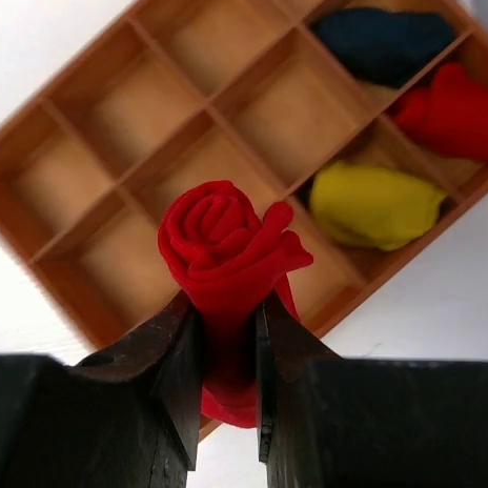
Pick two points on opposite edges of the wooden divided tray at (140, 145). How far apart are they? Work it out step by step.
Physical span ≈ 25.7 cm
Opposite edges: (133, 6), (378, 286)
Span in pixels = √((378 − 133)² + (286 − 6)²) = 372 px
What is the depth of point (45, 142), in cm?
32.4
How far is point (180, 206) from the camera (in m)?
0.131
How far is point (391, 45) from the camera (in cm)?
28.8
